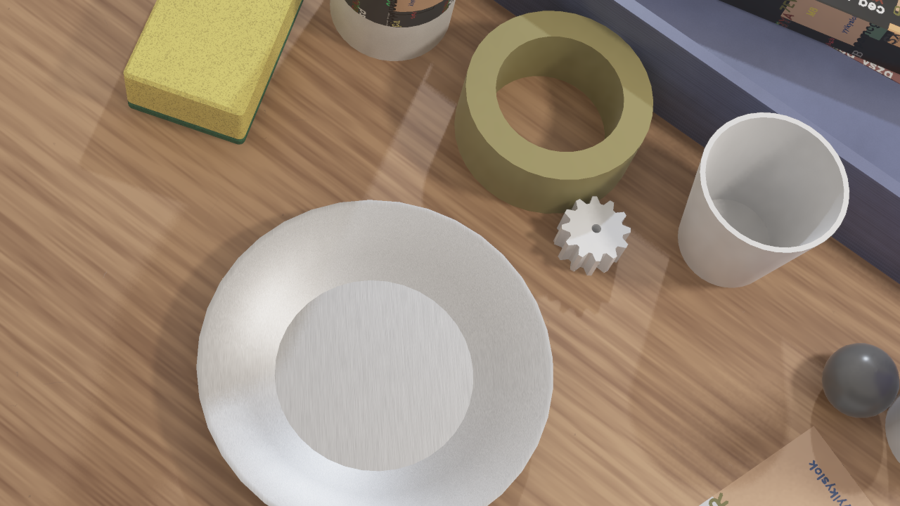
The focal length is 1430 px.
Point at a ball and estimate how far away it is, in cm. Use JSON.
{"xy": [860, 380], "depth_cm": 79.7}
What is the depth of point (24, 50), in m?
0.848
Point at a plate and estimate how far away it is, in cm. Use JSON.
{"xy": [375, 362], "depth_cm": 80.1}
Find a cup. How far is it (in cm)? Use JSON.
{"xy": [761, 199], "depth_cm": 85.8}
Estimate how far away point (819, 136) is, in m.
0.798
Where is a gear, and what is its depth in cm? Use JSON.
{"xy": [592, 235], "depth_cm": 82.7}
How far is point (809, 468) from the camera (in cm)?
81.6
